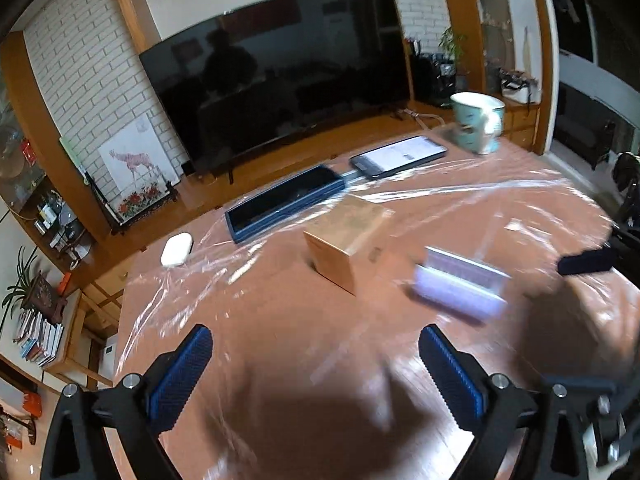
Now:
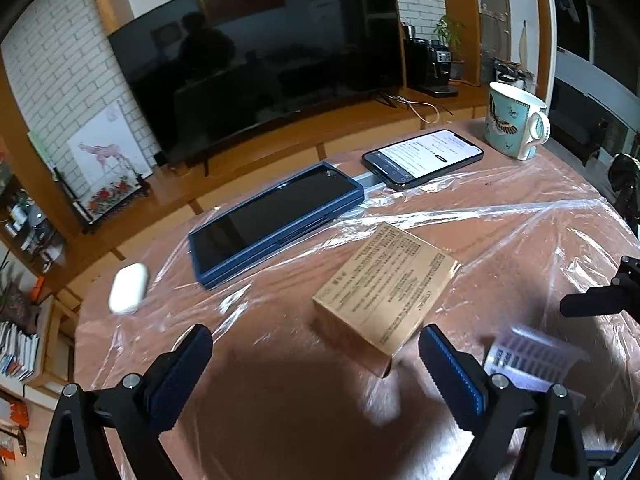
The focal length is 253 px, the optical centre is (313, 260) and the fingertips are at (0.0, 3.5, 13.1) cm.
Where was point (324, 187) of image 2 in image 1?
[317, 179]
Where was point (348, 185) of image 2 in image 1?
[334, 177]
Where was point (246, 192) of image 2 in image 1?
[266, 187]
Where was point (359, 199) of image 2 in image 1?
[342, 185]
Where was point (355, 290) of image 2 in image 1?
[326, 226]
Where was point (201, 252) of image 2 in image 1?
[234, 221]
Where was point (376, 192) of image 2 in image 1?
[357, 182]
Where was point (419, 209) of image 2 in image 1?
[386, 191]
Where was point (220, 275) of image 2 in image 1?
[248, 233]
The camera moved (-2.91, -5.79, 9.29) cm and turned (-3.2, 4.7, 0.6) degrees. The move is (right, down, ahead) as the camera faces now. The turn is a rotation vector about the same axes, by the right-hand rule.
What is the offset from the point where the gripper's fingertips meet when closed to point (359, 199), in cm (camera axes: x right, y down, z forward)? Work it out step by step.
Match in image 1: (342, 185)
Lens distortion: small
Without the rotation = (342, 185) rotated by (3.2, -4.7, -0.6) degrees = (321, 170)
Shift in x = 321 − 359 = -38 px
Pixels from centre = 321 − 313 = 8 px
Depth = (focal length × move right − pixels from centre × move ahead) ÷ shift = (253 × (-2.91) − 8 × 9.29) ÷ (-38) = (-736.23 − 74.32) ÷ (-38) = -810.55 ÷ (-38) = 21.3 cm
Right of the camera ≈ 4.0 cm
Down from the camera ≈ -5.3 cm
Offset = (right, down, depth) − fingertips = (4.0, -5.3, 21.3) − (0.0, 3.5, 13.1) = (4.0, -8.8, 8.2) cm
Between the fingers? no
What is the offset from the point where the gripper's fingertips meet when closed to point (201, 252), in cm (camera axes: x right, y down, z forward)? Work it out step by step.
Match in image 1: (234, 221)
Lens distortion: small
Without the rotation = (234, 221) rotated by (3.2, -4.7, -0.6) degrees = (209, 206)
Shift in y = 206 − 252 = -46 px
Pixels from centre = 206 − 260 = -54 px
Depth = (focal length × move down − pixels from centre × move ahead) ÷ shift = (253 × (-5.79) − (-54) × 9.29) ÷ (-46) = (-1464.87 − (-501.66)) ÷ (-46) = -963.21 ÷ (-46) = 20.9 cm
Right of the camera ≈ -9.9 cm
Down from the camera ≈ -0.6 cm
Offset = (right, down, depth) − fingertips = (-9.9, -0.6, 20.9) − (0.0, 3.5, 13.1) = (-9.9, -4.1, 7.8) cm
Between the fingers? no
